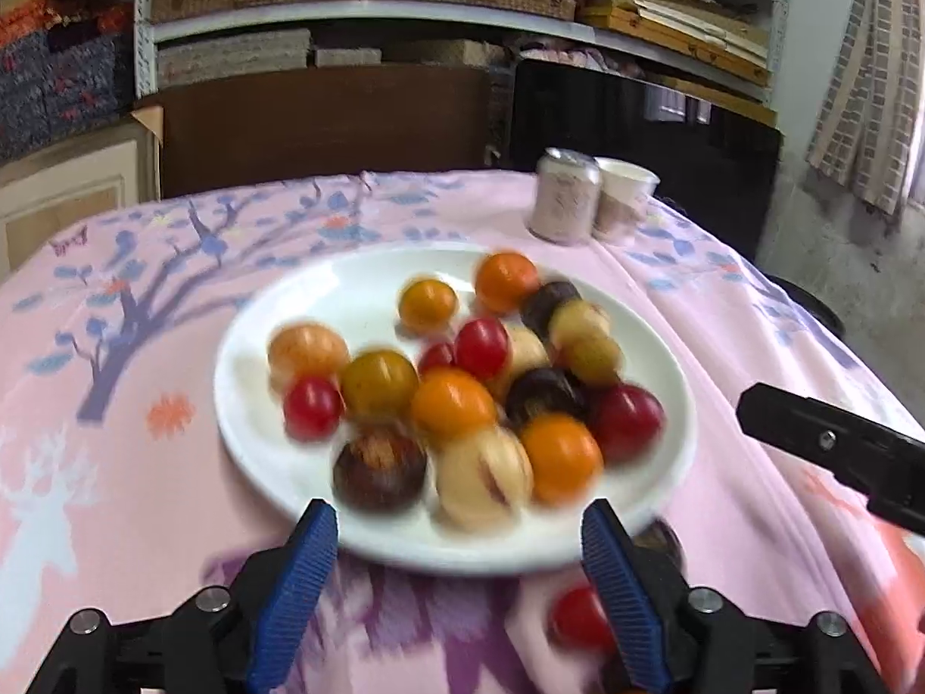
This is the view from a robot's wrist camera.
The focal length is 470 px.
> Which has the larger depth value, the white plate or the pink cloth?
The white plate.
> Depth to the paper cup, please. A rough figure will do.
Approx. 43 cm.
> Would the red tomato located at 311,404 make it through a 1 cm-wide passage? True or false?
False.
